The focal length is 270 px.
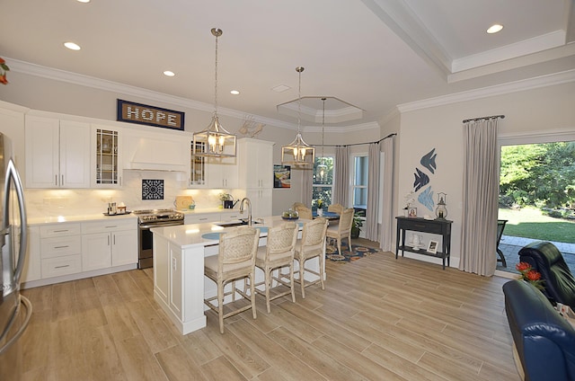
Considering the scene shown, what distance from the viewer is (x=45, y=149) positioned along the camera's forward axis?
3861mm

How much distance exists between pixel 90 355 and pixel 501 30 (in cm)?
559

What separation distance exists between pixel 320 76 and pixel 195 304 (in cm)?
356

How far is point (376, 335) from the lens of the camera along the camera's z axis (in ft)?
8.96

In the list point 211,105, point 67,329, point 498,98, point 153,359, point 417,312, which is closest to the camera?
point 153,359

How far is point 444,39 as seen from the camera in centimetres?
357

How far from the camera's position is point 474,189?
4582 mm

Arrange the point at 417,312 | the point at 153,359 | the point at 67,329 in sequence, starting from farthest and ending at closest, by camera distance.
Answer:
the point at 417,312, the point at 67,329, the point at 153,359

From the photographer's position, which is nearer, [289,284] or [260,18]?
[260,18]

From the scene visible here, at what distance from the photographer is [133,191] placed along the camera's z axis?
16.2 ft

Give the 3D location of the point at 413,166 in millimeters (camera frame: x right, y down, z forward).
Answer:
(2587, -488, 5504)

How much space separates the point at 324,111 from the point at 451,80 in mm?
3236

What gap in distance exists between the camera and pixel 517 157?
4449 millimetres

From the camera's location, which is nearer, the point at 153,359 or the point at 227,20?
the point at 153,359

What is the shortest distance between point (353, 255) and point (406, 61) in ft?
12.1

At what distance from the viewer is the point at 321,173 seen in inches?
311

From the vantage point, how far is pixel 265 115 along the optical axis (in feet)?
21.5

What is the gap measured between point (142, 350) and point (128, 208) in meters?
3.14

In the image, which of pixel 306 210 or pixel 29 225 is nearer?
pixel 29 225

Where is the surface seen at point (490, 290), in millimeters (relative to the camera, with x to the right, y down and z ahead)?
(2964, 1459, 3912)

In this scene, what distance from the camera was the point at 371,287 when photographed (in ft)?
13.0

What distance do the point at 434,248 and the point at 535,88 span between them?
303cm

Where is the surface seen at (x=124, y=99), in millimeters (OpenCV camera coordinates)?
(-2884, -1613, 4750)
